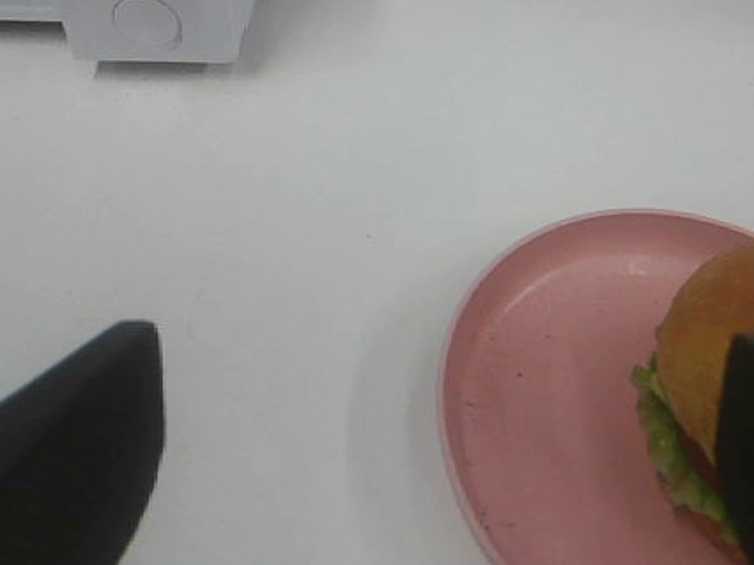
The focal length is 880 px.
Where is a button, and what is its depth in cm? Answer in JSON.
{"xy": [146, 22], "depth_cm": 48.9}
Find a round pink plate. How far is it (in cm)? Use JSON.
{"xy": [563, 502], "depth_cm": 33.9}
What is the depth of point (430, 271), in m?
0.42
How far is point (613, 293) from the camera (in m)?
0.41
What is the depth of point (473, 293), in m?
0.38
